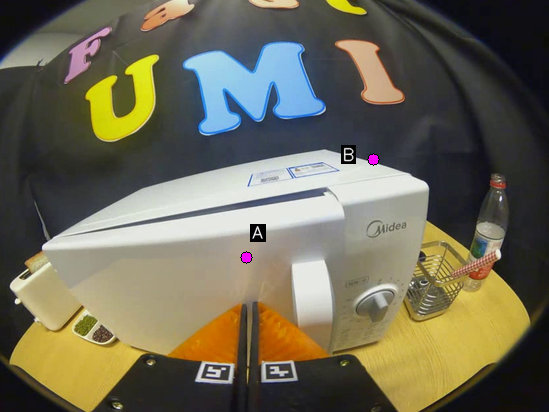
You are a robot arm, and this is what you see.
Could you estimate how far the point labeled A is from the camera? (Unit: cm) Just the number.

12.1

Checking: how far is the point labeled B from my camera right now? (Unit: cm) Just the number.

54.1

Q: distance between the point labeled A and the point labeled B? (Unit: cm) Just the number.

54.3

